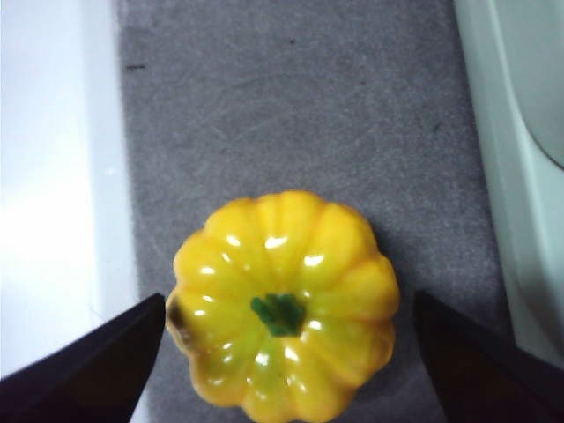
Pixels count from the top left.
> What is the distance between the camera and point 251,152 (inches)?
7.2
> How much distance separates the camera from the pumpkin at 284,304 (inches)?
4.7
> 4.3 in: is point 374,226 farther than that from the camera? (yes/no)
yes
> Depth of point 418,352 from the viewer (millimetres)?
169
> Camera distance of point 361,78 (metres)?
0.185
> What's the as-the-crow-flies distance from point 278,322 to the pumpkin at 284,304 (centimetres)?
0.5
